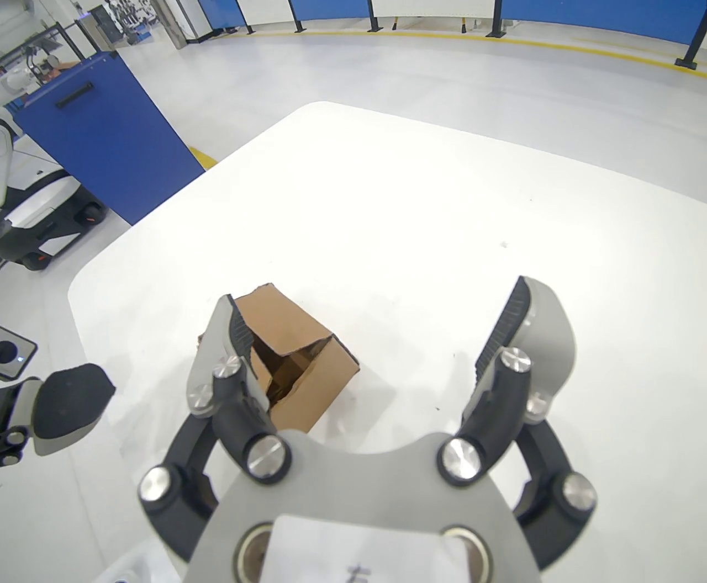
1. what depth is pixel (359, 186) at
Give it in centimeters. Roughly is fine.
39
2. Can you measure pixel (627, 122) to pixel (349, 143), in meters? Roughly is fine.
1.89
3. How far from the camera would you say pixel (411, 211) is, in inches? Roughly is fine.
14
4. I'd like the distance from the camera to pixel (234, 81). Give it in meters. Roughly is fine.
2.91
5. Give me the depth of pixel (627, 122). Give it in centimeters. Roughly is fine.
142
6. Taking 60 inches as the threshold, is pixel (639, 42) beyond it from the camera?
yes
